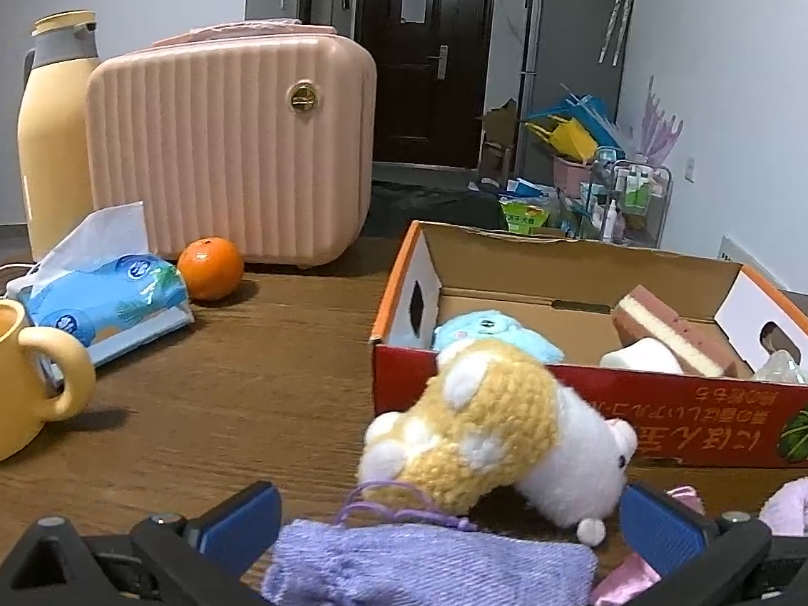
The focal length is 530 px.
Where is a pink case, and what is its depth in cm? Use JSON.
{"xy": [239, 132], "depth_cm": 43.9}
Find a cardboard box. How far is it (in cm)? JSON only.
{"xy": [560, 289], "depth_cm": 49.4}
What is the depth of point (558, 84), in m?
2.66
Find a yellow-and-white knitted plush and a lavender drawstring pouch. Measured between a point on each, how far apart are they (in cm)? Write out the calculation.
Yellow-and-white knitted plush: pixel (493, 421), depth ~ 21.5 cm
Lavender drawstring pouch: pixel (413, 572), depth ~ 18.7 cm
Gap in the image plane ~ 6.2 cm
Depth gap = 21.5 - 18.7 = 2.8 cm
Total distance = sqrt(gap in the image plane**2 + depth gap**2) = sqrt(6.2**2 + 2.8**2) = 6.8 cm
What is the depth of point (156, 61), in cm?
39.7
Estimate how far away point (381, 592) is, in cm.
18.5
